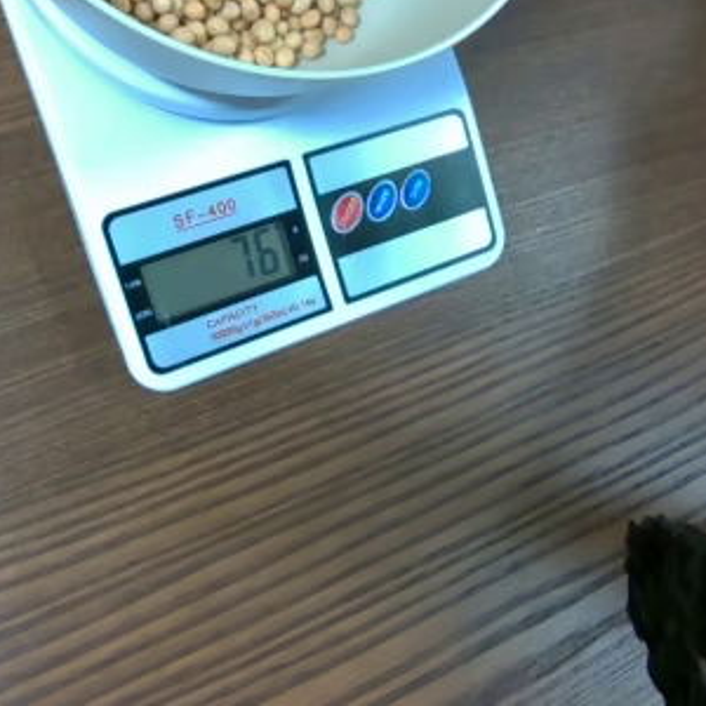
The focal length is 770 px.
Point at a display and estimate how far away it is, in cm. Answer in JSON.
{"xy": [215, 271], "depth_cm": 25.7}
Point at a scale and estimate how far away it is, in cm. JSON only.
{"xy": [278, 220], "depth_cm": 26.4}
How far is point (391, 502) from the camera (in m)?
0.288
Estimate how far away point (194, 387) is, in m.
0.269
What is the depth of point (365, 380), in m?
0.289
